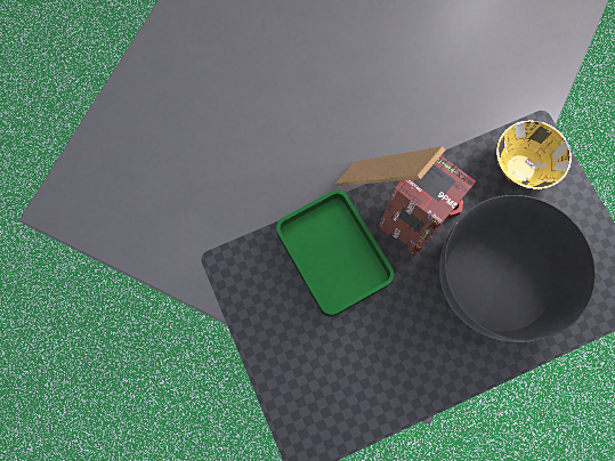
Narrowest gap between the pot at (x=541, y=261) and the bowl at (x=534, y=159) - 2.6 centimetres
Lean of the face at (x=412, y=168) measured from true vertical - 29 deg
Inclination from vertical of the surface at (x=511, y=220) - 25 deg
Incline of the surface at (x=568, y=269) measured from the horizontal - 72 deg
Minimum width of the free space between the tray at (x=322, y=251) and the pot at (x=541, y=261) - 5.5 centimetres
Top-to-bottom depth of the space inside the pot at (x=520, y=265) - 7.1 centimetres
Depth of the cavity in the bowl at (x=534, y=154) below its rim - 4.4 centimetres
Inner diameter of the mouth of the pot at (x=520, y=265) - 16.9 centimetres
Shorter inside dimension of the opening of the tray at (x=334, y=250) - 9.2 centimetres
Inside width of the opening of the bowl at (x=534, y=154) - 8.9 centimetres
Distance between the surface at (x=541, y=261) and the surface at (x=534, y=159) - 14.1 centimetres
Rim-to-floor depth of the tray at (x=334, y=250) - 1.9 centimetres
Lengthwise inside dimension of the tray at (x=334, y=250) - 13.0 centimetres
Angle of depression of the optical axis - 73 deg
